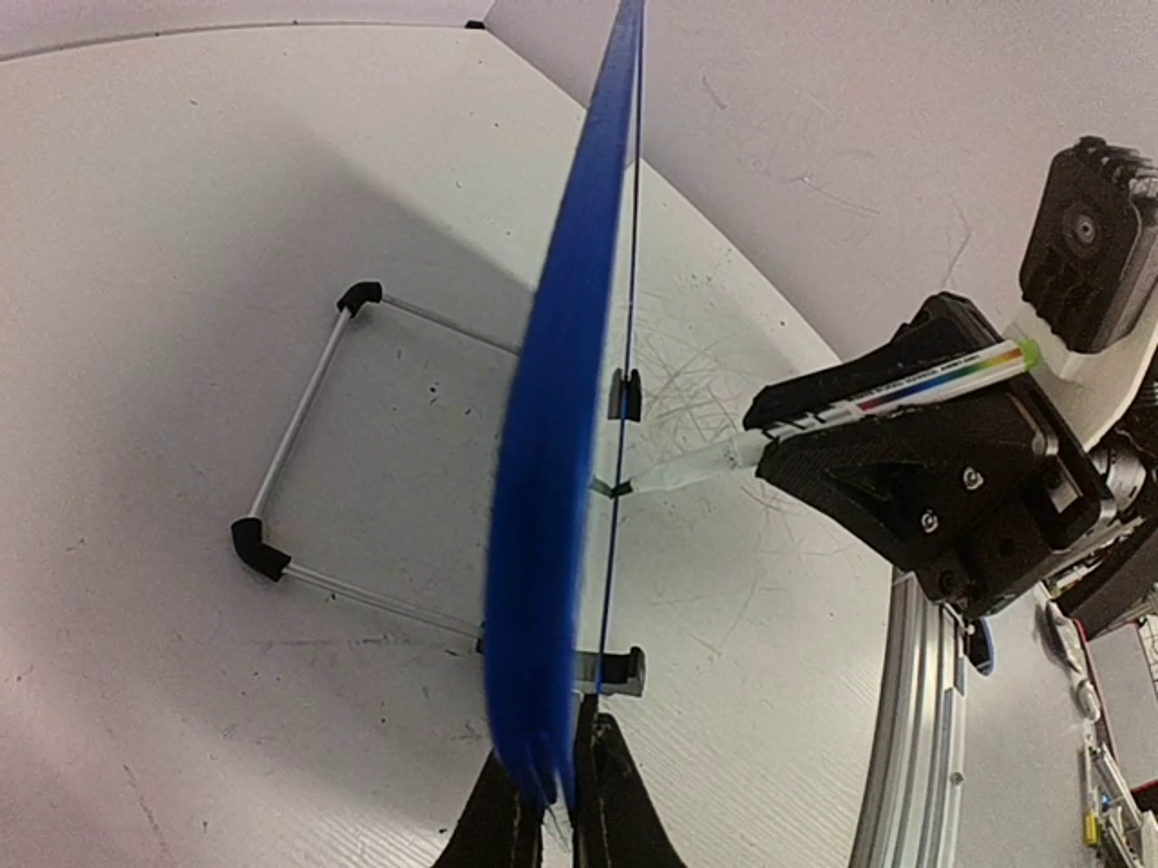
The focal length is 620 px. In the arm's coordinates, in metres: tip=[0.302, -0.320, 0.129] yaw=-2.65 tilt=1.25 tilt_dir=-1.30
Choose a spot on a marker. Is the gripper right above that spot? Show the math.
Marker: at (970, 371)
Where the gripper would land: (359, 795)
Gap right in the picture ≈ 0.094 m
Gap up in the picture ≈ 0.085 m
Picture right, in the arm's axes = (cos(yaw), sin(yaw)) = (cos(-2.65), sin(-2.65)) = (-0.882, -0.472)
Picture up, in the arm's axes = (-sin(yaw), cos(yaw)) = (0.472, -0.882)
Move = gap right × picture right + gap up × picture up = 0.094 × (-0.882, -0.472) + 0.085 × (0.472, -0.882) = (-0.043, -0.119) m
Goal = tip + move = (0.302, -0.320) + (-0.043, -0.119) = (0.259, -0.439) m
Length of the move = √((-0.043)² + (-0.119)²) = 0.127 m
Lined up (within 0.02 m)? 0.127 ≥ 0.02, so no
